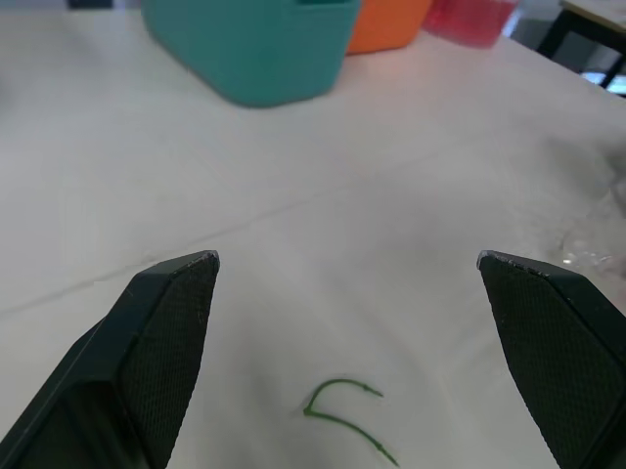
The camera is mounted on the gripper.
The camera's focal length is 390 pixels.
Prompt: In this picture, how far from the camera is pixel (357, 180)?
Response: 32.7 centimetres

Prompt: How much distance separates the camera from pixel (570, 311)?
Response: 6.8 centimetres

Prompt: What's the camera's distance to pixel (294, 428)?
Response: 18.0 centimetres

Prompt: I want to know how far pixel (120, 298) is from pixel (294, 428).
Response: 13.7 centimetres

